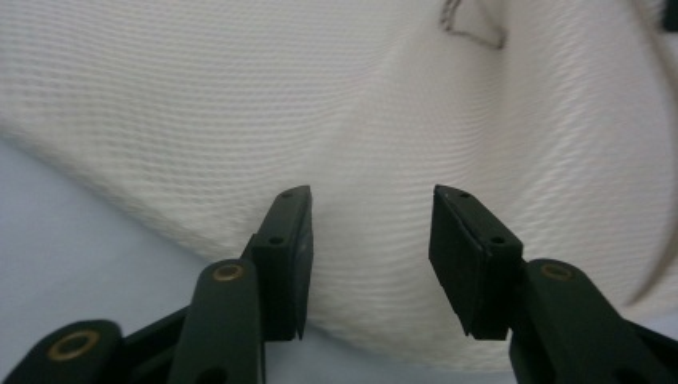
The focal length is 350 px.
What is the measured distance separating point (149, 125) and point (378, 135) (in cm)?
8.6

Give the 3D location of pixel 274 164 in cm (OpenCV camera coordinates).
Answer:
(-2.2, -0.9, 11.6)

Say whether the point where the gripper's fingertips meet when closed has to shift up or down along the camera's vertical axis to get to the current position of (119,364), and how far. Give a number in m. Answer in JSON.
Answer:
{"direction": "down", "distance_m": 0.020}

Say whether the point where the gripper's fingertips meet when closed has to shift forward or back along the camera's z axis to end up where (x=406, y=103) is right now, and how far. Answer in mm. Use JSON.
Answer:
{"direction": "forward", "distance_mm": 55}

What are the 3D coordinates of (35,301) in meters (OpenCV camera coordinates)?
(-0.090, 0.032, 0.102)

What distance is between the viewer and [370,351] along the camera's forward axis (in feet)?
0.333

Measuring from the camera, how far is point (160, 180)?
0.099 meters

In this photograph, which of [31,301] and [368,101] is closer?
[31,301]

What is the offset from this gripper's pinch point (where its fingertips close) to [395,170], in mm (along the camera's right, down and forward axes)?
(13, -16, 26)

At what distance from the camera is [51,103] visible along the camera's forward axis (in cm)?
9.6

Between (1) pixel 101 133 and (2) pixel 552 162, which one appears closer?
(1) pixel 101 133

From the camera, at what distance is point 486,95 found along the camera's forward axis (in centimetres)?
18.5

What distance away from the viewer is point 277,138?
122mm

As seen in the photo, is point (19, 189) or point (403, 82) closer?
point (19, 189)

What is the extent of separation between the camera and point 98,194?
108 millimetres

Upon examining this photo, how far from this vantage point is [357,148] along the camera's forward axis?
138 millimetres

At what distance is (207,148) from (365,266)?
0.062 meters

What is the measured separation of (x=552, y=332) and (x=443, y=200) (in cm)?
4.2

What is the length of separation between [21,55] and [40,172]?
0.127 ft

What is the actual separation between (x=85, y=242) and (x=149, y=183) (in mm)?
38

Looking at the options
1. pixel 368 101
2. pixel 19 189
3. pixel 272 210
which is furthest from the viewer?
pixel 368 101

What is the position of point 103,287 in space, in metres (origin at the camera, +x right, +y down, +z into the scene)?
(-0.075, 0.030, 0.109)

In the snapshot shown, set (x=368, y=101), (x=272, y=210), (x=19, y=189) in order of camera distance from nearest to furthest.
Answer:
(x=272, y=210)
(x=19, y=189)
(x=368, y=101)

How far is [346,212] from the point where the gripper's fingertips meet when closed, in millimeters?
9

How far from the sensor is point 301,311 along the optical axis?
0.077m

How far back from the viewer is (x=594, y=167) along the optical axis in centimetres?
13.8

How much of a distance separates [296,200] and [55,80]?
3.07 inches
